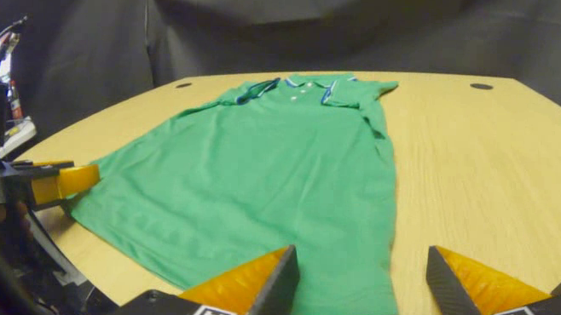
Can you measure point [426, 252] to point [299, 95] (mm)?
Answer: about 427 mm
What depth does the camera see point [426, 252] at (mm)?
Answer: about 158 mm
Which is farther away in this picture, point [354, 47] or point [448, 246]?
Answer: point [354, 47]
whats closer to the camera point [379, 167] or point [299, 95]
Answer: point [379, 167]
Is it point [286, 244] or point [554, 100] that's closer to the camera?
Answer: point [286, 244]
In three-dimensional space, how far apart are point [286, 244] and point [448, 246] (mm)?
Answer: about 118 mm
